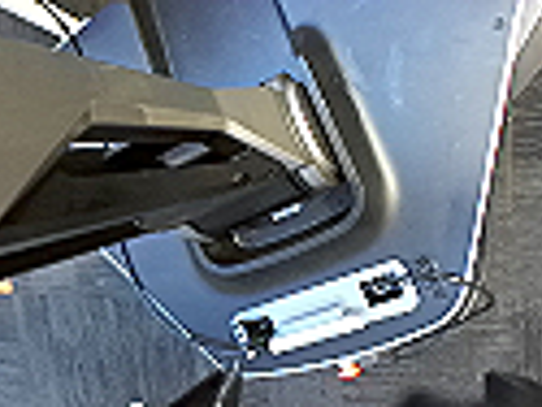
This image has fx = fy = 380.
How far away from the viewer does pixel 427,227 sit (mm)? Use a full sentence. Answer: Along the camera's viewing axis, pixel 427,227 is 379 mm out.
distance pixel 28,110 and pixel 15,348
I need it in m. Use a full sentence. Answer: In the real scene, pixel 28,110 and pixel 15,348 are separated by 1.233 m, point to point.
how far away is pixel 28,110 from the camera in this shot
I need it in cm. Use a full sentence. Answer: From the lens, pixel 28,110 is about 14.4 cm away.
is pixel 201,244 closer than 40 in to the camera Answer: yes
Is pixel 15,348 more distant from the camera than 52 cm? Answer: yes
